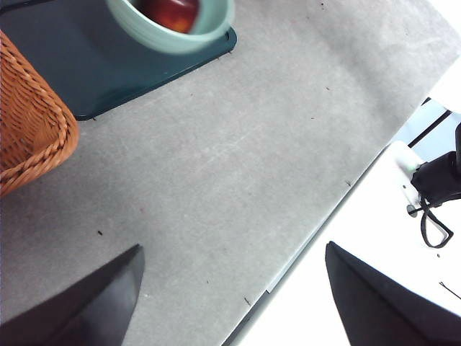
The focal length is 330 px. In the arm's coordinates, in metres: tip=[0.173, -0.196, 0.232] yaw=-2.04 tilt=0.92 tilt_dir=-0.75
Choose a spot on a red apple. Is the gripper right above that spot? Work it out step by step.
Red apple: pixel (176, 14)
Where the gripper would land: (158, 314)
Offset right in the image ≈ -0.023 m, ignoring height (the point only appears right of the landing spot because of the viewpoint)
Offset up in the image ≈ 0.315 m
Image right, in the arm's axes = (cos(yaw), sin(yaw)) = (cos(-2.04), sin(-2.04)) = (-0.452, -0.892)
Image up, in the arm's axes = (-sin(yaw), cos(yaw)) = (0.892, -0.452)
Move = offset right × image right + offset up × image up = -0.023 × (-0.452, -0.892) + 0.315 × (0.892, -0.452) = (0.291, -0.122) m
Target = tip + move = (0.173, -0.196) + (0.291, -0.122) = (0.464, -0.318) m
Distance to move = √(0.291² + (-0.122)²) = 0.316 m
Lined up (within 0.02 m)? 0.316 ≥ 0.02, so no
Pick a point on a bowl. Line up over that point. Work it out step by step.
Bowl: pixel (215, 17)
Where the gripper would land: (158, 314)
Offset right in the image ≈ 0.021 m
Offset up in the image ≈ 0.313 m
Image right, in the arm's axes = (cos(yaw), sin(yaw)) = (cos(-2.04), sin(-2.04)) = (-0.452, -0.892)
Image up, in the arm's axes = (-sin(yaw), cos(yaw)) = (0.892, -0.452)
Move = offset right × image right + offset up × image up = 0.021 × (-0.452, -0.892) + 0.313 × (0.892, -0.452) = (0.270, -0.160) m
Target = tip + move = (0.173, -0.196) + (0.270, -0.160) = (0.443, -0.356) m
Distance to move = √(0.270² + (-0.160)²) = 0.314 m
Lined up before the move (within 0.02 m)? 0.314 ≥ 0.02, so no
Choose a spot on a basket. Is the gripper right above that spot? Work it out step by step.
Basket: pixel (39, 127)
Where the gripper would land: (158, 314)
Offset right in the image ≈ -0.125 m
Offset up in the image ≈ 0.142 m
Image right, in the arm's axes = (cos(yaw), sin(yaw)) = (cos(-2.04), sin(-2.04)) = (-0.452, -0.892)
Image up, in the arm's axes = (-sin(yaw), cos(yaw)) = (0.892, -0.452)
Move = offset right × image right + offset up × image up = -0.125 × (-0.452, -0.892) + 0.142 × (0.892, -0.452) = (0.183, 0.047) m
Target = tip + move = (0.173, -0.196) + (0.183, 0.047) = (0.356, -0.149) m
Distance to move = √(0.183² + 0.047²) = 0.189 m
Lined up (within 0.02 m)? 0.189 ≥ 0.02, so no
